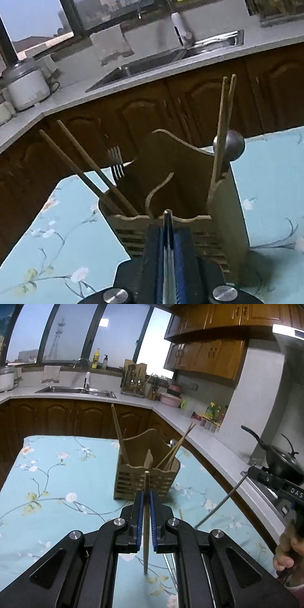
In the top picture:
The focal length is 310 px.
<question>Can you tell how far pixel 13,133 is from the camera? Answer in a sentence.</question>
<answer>The range from the camera to pixel 13,133 is 144cm.</answer>
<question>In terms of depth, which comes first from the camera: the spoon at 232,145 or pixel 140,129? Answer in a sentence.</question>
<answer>Looking at the spoon at 232,145 and pixel 140,129, the camera sits closer to the spoon at 232,145.</answer>
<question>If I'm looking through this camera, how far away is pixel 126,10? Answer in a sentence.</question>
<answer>From the lens, pixel 126,10 is about 191cm away.</answer>
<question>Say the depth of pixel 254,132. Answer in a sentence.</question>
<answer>The camera is separated from pixel 254,132 by 137cm.</answer>
